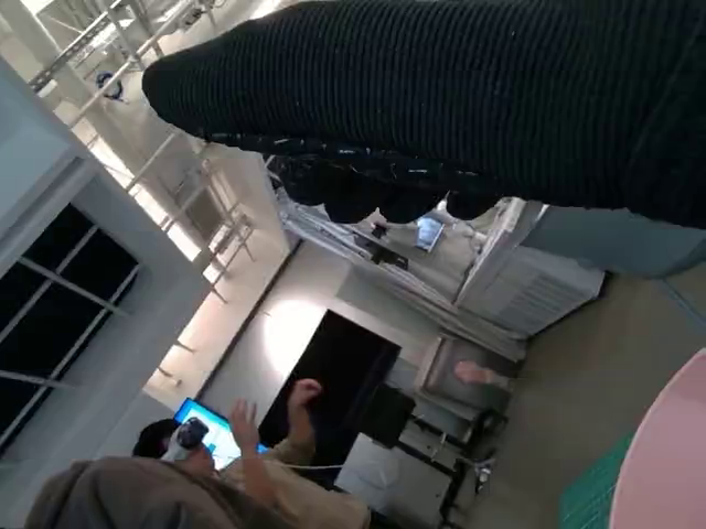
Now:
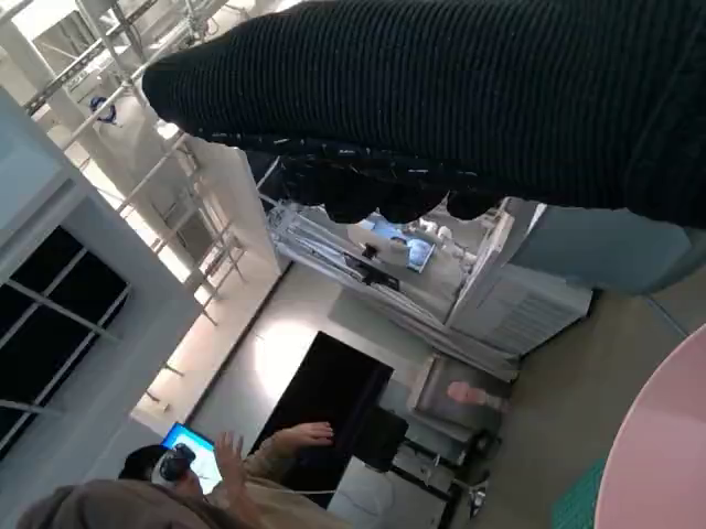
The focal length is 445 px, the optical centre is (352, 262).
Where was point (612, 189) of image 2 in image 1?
on the gripper
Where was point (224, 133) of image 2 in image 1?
on the gripper
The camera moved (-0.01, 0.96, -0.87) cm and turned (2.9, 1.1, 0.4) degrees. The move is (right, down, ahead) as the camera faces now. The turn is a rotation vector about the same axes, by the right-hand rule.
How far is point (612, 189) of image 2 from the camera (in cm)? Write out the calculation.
Same point in image 1: it moves with the camera, so can't triangulate
Depth ≈ 6.5 cm
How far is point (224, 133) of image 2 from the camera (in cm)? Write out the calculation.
Same point in image 1: it moves with the camera, so can't triangulate
Depth ≈ 8.7 cm
